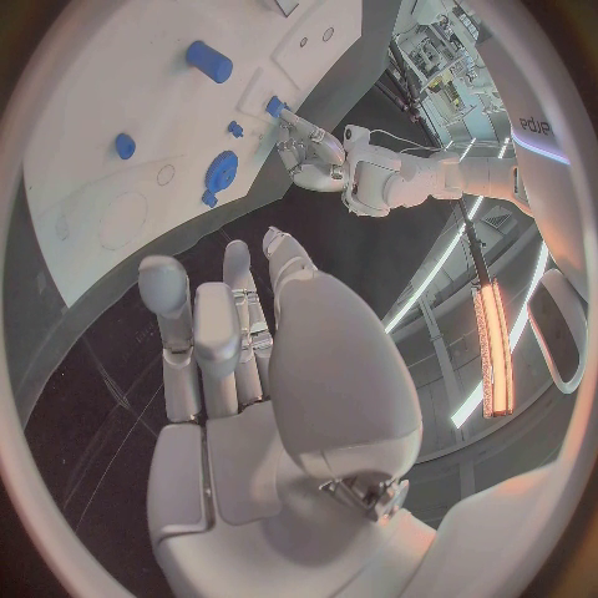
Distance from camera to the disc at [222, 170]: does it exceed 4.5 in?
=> yes
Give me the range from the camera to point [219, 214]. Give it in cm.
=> about 35.2 cm
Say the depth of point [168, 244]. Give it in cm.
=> about 23.8 cm
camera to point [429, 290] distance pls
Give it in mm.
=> about 2703 mm
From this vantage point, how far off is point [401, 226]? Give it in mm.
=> about 1110 mm
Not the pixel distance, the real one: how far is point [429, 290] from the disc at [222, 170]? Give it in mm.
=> about 3750 mm
